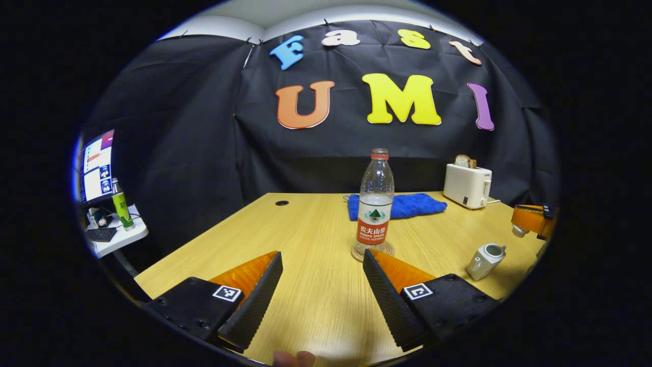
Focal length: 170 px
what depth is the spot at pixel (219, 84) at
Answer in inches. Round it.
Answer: The camera is 21 inches from the spot at pixel (219, 84).
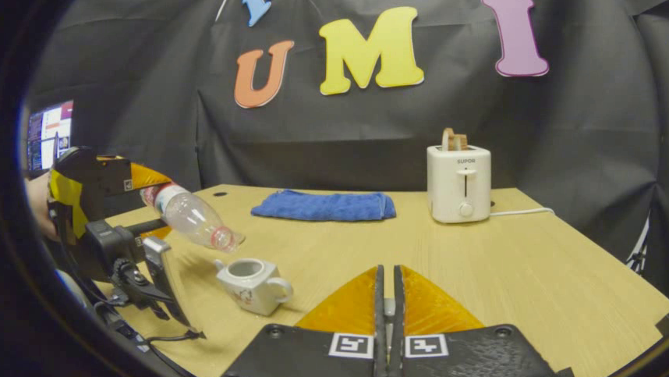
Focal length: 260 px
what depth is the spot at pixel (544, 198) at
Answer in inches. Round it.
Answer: The camera is 20 inches from the spot at pixel (544, 198).
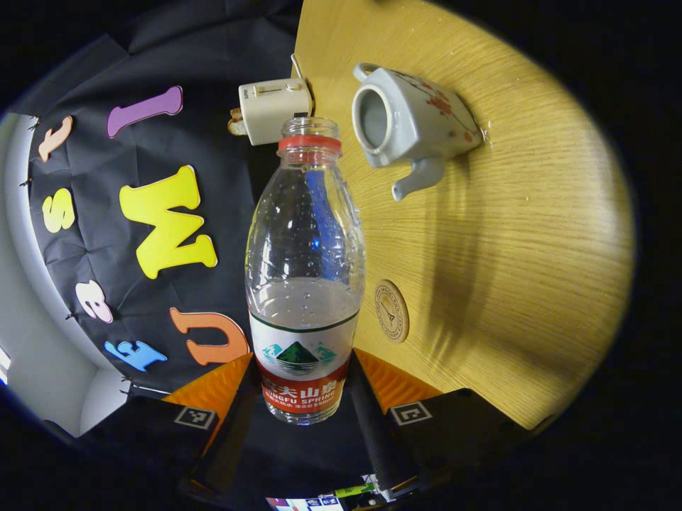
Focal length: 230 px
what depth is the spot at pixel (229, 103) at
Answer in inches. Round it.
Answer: The camera is 19 inches from the spot at pixel (229, 103).
